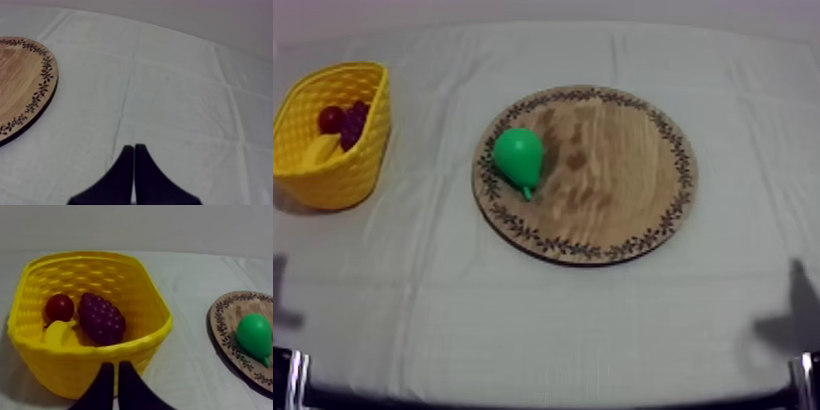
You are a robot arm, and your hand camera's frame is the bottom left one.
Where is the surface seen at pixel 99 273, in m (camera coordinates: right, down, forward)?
(-0.063, -0.059, 0.421)

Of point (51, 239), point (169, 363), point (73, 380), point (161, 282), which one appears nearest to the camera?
point (73, 380)

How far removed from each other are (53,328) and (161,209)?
0.473 meters

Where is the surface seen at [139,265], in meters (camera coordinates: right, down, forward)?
(0.005, -0.067, 0.386)

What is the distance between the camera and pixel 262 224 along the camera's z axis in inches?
28.57

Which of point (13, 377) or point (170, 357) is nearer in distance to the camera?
point (13, 377)

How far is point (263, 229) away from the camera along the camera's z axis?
2.418 feet

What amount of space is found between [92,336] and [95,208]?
41.4 centimetres

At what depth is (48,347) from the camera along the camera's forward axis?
0.232 m

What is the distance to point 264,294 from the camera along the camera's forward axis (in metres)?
0.550

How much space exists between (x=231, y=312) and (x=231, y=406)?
0.210m

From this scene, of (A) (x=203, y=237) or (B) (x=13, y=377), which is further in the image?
(A) (x=203, y=237)

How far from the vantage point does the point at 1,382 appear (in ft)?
0.986

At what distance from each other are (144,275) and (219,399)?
0.214 meters

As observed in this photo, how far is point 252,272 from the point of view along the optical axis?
65.3 centimetres

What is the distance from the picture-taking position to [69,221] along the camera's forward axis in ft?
2.085

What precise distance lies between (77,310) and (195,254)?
0.449 metres

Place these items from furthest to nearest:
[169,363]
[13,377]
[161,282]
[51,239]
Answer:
[51,239]
[161,282]
[169,363]
[13,377]

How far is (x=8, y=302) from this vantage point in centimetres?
45.3

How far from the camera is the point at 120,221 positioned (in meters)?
0.662

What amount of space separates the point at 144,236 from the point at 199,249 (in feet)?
0.594

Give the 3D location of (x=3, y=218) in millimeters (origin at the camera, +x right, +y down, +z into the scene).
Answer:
(-369, -256, 585)

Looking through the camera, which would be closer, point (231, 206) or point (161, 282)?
point (161, 282)
